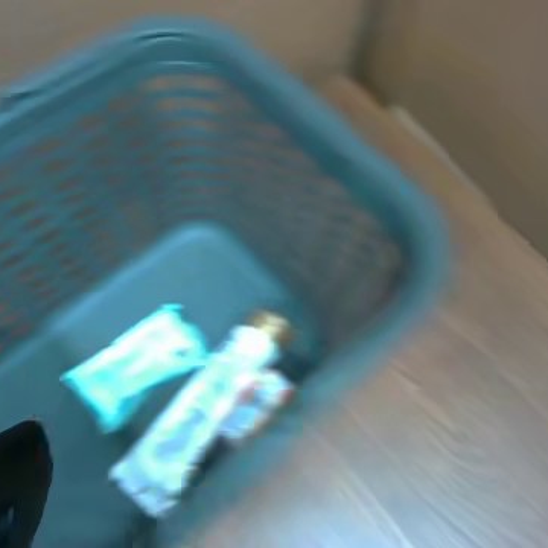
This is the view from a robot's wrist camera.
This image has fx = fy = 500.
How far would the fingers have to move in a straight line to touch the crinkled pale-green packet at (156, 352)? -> approx. 43.8 cm
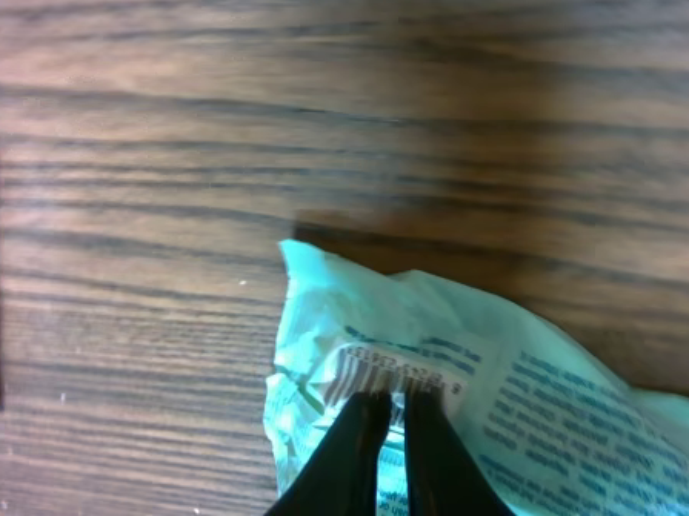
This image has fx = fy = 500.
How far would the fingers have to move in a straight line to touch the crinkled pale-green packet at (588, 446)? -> approx. 3.7 cm
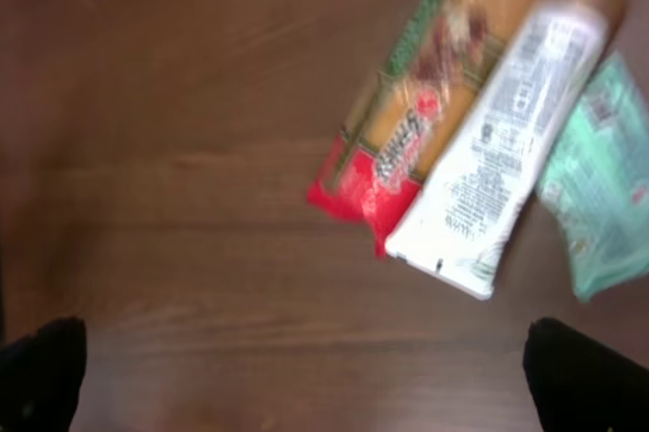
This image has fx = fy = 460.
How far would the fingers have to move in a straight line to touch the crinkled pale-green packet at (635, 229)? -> approx. 26.6 cm
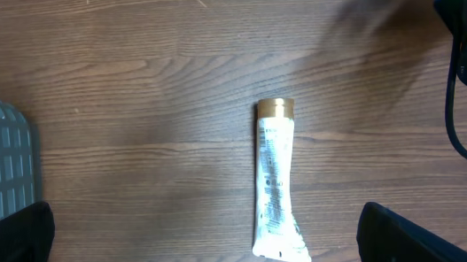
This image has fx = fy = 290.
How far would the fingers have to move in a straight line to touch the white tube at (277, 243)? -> approx. 31.2 cm
